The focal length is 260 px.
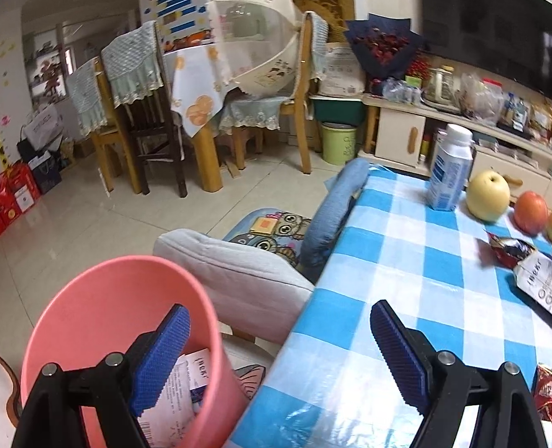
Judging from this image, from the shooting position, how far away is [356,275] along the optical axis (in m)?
0.263

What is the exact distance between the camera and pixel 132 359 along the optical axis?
0.068m

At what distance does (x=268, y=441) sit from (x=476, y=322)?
228mm

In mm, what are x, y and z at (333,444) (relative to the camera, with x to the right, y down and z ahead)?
(41, 158, 130)

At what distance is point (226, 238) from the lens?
2.093ft

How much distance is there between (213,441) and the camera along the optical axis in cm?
13.0

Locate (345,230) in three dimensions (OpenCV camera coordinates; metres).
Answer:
(0.091, 0.008, 0.329)

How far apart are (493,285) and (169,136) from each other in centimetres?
133.9

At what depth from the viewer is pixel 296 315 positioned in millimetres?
258

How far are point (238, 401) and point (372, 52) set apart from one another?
143.3cm

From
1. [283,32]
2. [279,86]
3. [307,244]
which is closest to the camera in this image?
[307,244]

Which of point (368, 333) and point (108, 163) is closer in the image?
point (368, 333)

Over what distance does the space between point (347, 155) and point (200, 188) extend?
892 millimetres

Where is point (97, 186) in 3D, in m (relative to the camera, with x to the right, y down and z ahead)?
(-1.436, -0.316, 1.688)

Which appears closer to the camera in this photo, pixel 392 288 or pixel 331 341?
pixel 331 341

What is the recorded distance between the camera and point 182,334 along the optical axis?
0.099 metres

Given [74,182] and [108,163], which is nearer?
[108,163]

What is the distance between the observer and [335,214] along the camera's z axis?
0.352 m

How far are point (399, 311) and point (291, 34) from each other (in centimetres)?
125.9

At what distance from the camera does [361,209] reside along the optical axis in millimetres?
361

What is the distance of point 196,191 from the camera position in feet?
4.558

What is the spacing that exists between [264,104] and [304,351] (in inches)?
49.67

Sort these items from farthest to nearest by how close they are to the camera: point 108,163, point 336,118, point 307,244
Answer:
point 108,163 > point 336,118 > point 307,244
